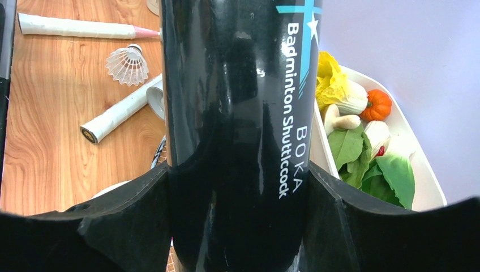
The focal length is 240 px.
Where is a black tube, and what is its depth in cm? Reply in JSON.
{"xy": [240, 43], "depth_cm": 7.8}
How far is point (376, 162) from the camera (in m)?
0.434
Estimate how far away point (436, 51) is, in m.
0.517
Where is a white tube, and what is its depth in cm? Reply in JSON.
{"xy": [35, 25], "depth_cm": 37.2}
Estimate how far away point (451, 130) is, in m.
0.502
